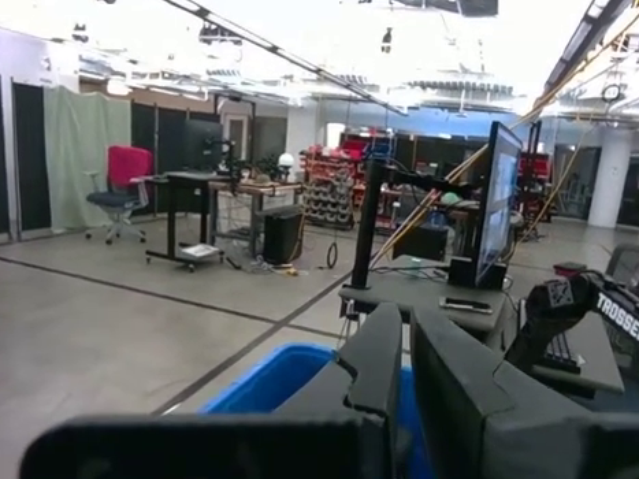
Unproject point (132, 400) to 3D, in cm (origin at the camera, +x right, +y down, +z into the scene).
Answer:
(-88.2, 76.5, 218.6)

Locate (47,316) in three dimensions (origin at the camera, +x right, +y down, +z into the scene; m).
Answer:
(-1.724, 0.495, 2.994)

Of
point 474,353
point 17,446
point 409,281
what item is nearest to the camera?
point 474,353

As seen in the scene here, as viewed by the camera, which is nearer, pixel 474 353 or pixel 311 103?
pixel 474 353

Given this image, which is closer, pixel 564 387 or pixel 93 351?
pixel 564 387

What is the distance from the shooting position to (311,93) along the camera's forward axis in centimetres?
560.1

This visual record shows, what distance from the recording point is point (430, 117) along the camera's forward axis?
5.395 metres

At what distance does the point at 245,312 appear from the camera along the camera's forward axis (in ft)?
10.539

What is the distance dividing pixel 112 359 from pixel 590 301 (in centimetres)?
249.9

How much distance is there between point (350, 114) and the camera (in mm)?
5616

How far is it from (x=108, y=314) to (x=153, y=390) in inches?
40.10

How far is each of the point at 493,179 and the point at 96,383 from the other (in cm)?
211.9

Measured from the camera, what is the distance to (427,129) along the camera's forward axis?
5.426 meters

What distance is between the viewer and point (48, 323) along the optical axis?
2.890 meters

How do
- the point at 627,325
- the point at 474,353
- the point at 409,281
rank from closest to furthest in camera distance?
1. the point at 474,353
2. the point at 627,325
3. the point at 409,281

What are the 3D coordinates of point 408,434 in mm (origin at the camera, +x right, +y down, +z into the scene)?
(147, 321, 712)

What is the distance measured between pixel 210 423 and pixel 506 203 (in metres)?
1.522

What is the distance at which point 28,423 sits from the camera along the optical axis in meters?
2.017

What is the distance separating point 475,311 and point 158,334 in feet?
7.143

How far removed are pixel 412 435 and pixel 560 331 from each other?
299 millimetres

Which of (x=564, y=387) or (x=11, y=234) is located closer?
(x=564, y=387)

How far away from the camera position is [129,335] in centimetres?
278.1

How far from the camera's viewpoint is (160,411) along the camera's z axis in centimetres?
211.1
